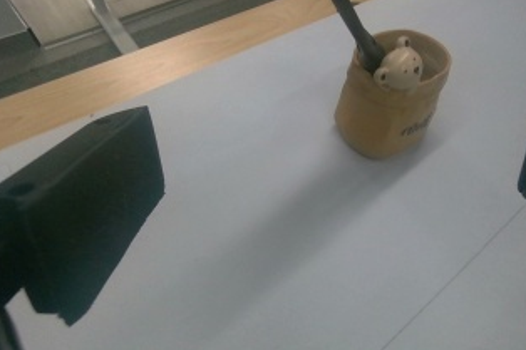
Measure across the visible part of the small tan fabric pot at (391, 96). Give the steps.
Actual size ≈ 7.2 cm
Edge pixels: (348, 77), (434, 109)
Size in pixels = sqrt((434 - 348)^2 + (109 - 77)^2) = 92 px
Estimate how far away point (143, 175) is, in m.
0.080
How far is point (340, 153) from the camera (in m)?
0.311
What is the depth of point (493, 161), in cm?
31.4
